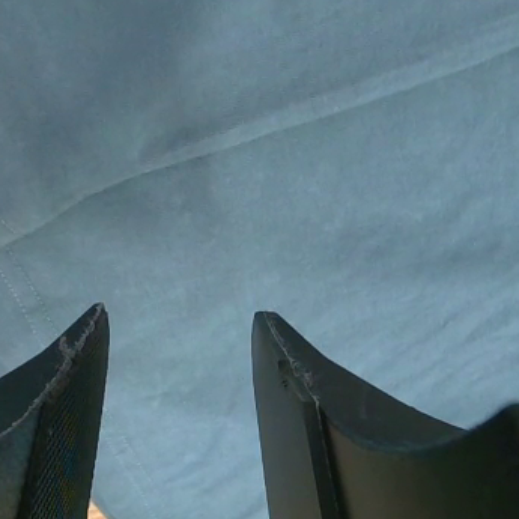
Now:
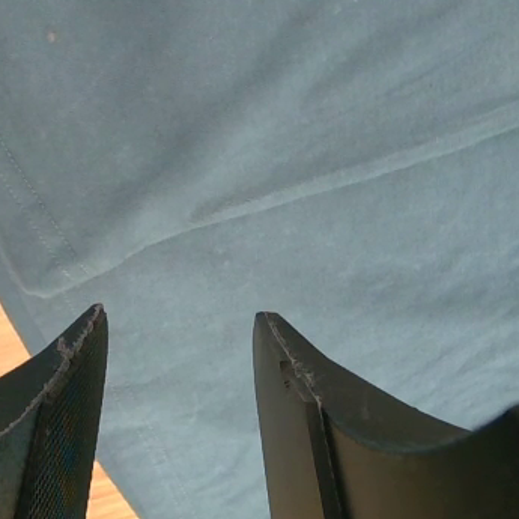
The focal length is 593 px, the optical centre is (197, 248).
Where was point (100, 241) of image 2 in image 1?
[27, 190]
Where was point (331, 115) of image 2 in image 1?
[310, 22]
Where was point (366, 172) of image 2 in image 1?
[355, 97]
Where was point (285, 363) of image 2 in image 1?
on the gripper
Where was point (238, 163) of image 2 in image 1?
[195, 87]
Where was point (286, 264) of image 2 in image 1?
[259, 214]
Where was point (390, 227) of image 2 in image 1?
[385, 168]
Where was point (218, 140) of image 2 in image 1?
[168, 57]
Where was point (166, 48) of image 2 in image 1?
out of view
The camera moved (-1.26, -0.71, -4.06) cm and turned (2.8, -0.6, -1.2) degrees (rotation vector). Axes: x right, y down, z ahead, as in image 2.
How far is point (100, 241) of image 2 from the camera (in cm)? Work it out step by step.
Match in image 1: (27, 190)
Lens distortion: small
Without the rotation = (27, 190) rotated by (-2.8, 0.6, 1.2) degrees = (35, 216)
Parallax in x = 35 − 100 = -65 px
Pixels from centre = 35 − 197 = -162 px
Depth = (focal length × move right − pixels from centre × move ahead) / parallax = (593 × (-1.26) − (-162) × (-4.06)) / (-65) = (-747.18 − 657.72) / (-65) = -1404.9 / (-65) = 21.6 cm
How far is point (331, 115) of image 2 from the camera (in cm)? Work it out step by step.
Match in image 1: (310, 22)
Lens distortion: small
Without the rotation = (310, 22) rotated by (-2.8, 0.6, 1.2) degrees = (319, 57)
Parallax in y = 57 − 115 = -58 px
Pixels from centre = 57 − 248 = -191 px
Depth = (focal length × move down − pixels from centre × move ahead) / parallax = (593 × (-0.71) − (-191) × (-4.06)) / (-58) = (-421.03 − 775.46) / (-58) = -1196.49 / (-58) = 20.6 cm
